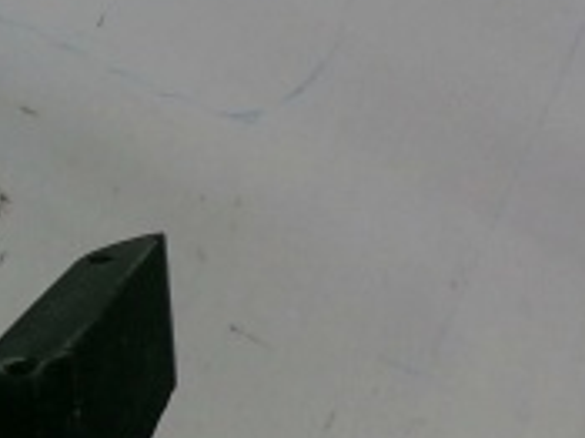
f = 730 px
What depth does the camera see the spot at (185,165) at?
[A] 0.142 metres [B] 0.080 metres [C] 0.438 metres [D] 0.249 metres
[D]
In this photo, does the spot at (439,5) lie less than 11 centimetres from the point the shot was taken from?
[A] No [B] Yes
[A]
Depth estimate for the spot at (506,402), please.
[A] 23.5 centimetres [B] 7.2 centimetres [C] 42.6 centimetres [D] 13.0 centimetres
[A]
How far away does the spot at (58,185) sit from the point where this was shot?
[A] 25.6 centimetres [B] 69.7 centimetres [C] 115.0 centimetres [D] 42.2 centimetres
[A]
